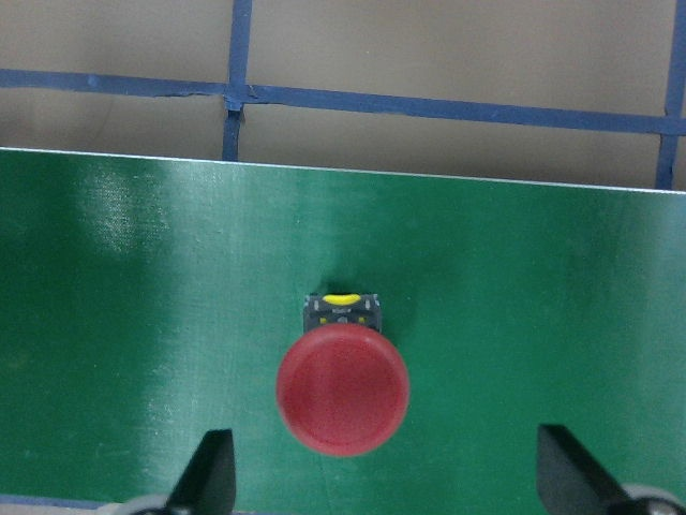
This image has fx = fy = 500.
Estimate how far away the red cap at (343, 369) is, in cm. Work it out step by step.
Real size ≈ 4.8 cm
Edge pixels: (343, 323), (343, 455)
Size in the image = 455 - 323 = 132 px
Depth = focal length × real size / size in the image = 500 × 4.8 / 132 = 18.2 cm
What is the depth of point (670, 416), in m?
0.220
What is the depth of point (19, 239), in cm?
21.0
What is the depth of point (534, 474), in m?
0.220
